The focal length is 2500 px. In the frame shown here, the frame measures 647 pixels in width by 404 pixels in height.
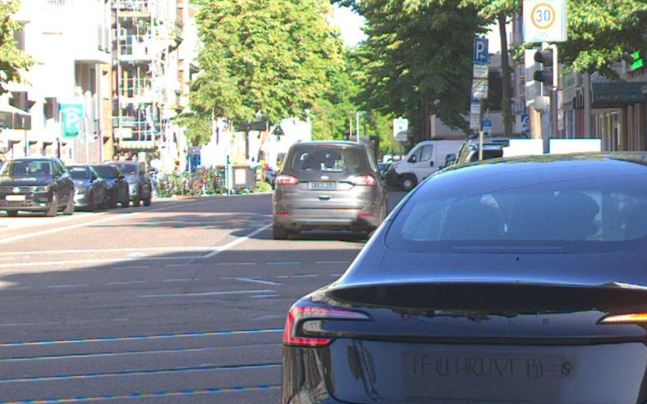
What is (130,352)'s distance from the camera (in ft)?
58.4

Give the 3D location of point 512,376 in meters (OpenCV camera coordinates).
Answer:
(0.60, 0.55, 7.89)

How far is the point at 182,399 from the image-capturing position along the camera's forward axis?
14354mm

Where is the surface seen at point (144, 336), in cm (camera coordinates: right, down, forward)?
(-137, 102, 1937)

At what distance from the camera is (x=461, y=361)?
7.91m

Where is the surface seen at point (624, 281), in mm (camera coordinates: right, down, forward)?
(951, 251, 7892)

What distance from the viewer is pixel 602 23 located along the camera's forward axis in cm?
3931

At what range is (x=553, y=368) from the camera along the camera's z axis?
25.8ft

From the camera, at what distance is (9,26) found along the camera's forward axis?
5592cm

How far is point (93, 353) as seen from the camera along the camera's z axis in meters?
17.9

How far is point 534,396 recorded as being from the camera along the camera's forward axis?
7799 millimetres

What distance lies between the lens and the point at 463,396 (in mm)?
7751
